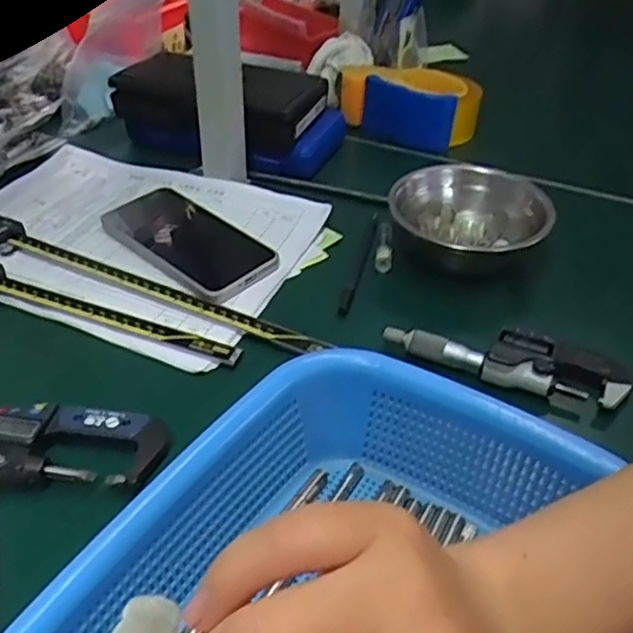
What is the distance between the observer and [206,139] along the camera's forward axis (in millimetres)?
583

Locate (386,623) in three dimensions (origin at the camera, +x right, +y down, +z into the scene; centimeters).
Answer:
(1.6, 7.1, 15.4)

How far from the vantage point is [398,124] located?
676 millimetres

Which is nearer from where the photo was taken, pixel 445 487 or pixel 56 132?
pixel 445 487

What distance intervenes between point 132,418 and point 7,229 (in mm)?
236

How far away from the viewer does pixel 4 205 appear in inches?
22.90

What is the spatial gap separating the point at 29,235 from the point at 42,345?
12.6cm

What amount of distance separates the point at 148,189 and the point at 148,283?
13.4 centimetres

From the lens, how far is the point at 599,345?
59.4 cm

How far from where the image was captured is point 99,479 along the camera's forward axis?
378 millimetres

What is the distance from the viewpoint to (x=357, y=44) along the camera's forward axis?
71.0 cm

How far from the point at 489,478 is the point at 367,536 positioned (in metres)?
0.200

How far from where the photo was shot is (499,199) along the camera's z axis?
1.779 ft

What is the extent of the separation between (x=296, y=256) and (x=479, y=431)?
0.247 metres

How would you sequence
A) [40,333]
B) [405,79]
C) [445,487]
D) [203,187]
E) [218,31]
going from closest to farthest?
1. [445,487]
2. [40,333]
3. [218,31]
4. [203,187]
5. [405,79]

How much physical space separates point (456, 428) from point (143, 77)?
1.506 ft

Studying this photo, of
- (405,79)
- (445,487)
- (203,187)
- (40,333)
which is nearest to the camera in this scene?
(445,487)

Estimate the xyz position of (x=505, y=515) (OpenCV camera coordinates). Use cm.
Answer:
(10.0, 10.5, 35.5)

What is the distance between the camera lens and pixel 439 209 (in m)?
0.553

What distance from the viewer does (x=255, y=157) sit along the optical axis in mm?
614

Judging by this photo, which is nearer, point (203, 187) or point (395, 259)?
point (395, 259)

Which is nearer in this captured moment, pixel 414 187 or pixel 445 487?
pixel 445 487

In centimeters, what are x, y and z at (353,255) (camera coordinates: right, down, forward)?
(3.0, -4.9, 54.1)
